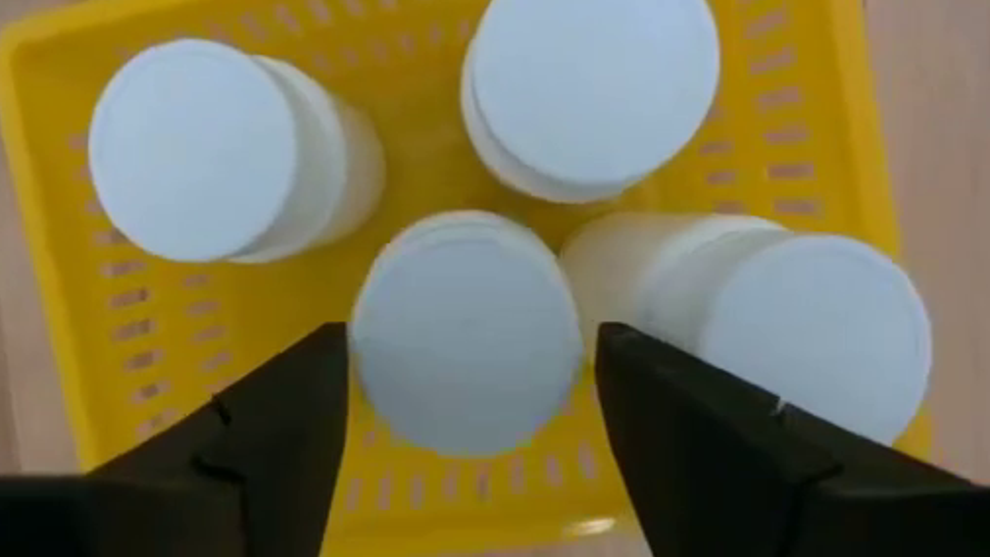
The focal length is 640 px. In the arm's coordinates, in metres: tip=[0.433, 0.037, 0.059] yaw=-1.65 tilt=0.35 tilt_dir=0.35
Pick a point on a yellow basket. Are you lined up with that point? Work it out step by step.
Yellow basket: pixel (359, 2)
Where the gripper would land: (470, 346)
Offset right in the picture ≈ -0.022 m
Offset up in the picture ≈ 0.063 m
Picture right, in the arm's axes = (cos(yaw), sin(yaw)) = (cos(-1.65), sin(-1.65)) = (-0.079, -0.997)
Picture up, in the arm's axes = (-sin(yaw), cos(yaw)) = (0.997, -0.079)
Move = offset right · picture right + offset up · picture up = -0.022 · (-0.079, -0.997) + 0.063 · (0.997, -0.079) = (0.065, 0.017) m
New position = tip + move = (0.433, 0.037) + (0.065, 0.017) = (0.498, 0.054) m
Distance to move = √(0.065² + 0.017²) = 0.067 m
Lined up (within 0.02 m)? 0.067 ≥ 0.02, so no
